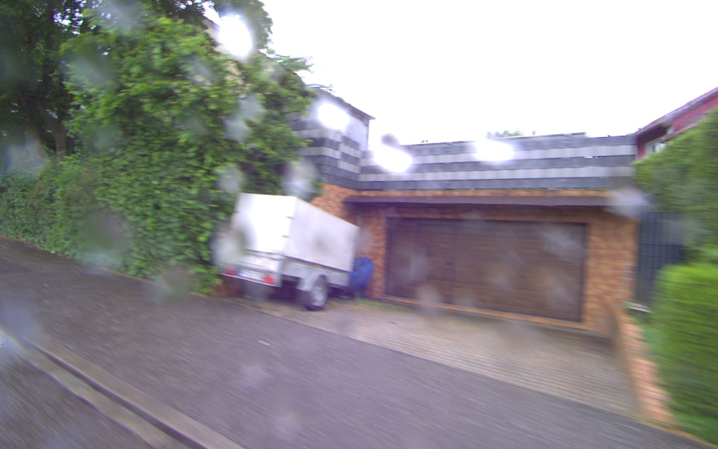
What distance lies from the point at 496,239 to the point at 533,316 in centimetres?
179

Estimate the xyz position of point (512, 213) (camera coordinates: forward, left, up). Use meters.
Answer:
(8.30, -3.36, 0.24)

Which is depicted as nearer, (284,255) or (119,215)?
(284,255)

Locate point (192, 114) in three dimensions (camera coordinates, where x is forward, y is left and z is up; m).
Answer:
(5.74, 2.45, 1.56)

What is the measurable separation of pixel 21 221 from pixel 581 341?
12.4 m

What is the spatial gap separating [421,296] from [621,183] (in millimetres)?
4866

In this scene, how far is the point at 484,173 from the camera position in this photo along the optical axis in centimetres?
870

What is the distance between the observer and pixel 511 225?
858 cm

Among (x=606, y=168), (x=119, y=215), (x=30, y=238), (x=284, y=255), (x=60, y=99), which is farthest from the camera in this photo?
(x=60, y=99)

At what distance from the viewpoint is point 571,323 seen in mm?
7643

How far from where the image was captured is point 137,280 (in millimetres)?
6512

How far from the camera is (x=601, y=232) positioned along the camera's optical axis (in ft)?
24.4

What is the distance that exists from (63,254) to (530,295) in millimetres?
10005

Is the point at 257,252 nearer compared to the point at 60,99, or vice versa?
the point at 257,252

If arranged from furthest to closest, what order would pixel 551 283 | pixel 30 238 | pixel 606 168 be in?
pixel 30 238
pixel 551 283
pixel 606 168

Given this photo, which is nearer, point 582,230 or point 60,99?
point 582,230

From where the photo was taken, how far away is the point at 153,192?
242 inches

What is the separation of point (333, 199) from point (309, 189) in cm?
61

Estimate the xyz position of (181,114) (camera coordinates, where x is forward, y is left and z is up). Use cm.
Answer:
(573, 262, 155)

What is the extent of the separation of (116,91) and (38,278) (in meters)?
3.09

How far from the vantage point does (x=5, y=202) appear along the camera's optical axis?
31.9 feet

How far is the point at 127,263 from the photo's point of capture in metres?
6.88

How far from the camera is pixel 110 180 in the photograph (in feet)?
22.6
